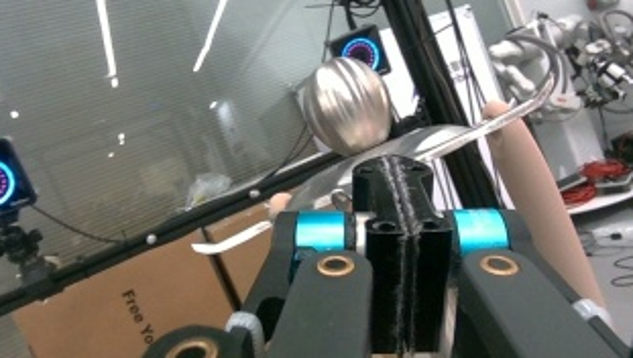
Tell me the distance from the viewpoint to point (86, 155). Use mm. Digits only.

2338

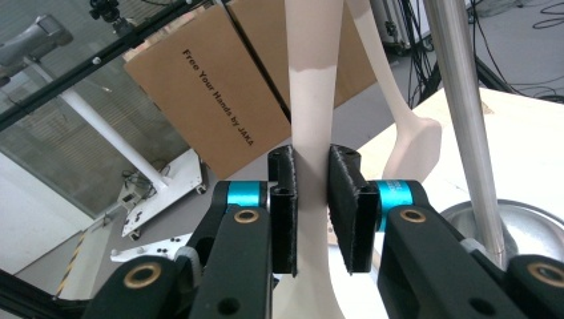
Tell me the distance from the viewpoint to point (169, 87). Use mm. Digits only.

1650

